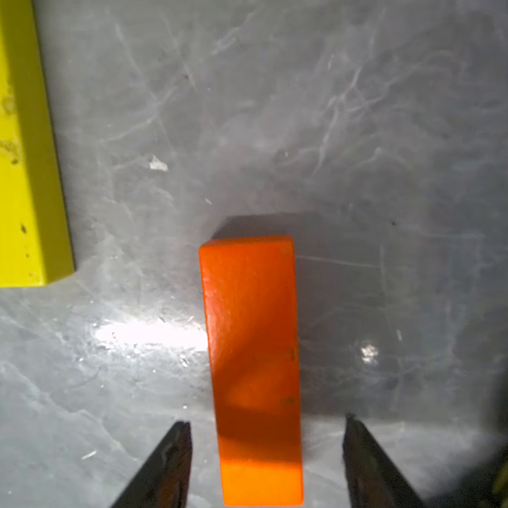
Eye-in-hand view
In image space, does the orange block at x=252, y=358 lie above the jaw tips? Yes
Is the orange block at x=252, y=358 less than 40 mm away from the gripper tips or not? Yes
